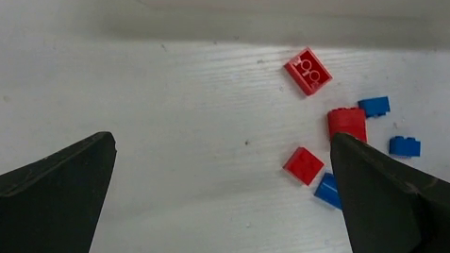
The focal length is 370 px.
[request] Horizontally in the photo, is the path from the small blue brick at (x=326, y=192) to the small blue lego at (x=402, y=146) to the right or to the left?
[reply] Right.
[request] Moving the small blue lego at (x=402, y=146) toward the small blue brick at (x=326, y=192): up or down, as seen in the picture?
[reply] Down.
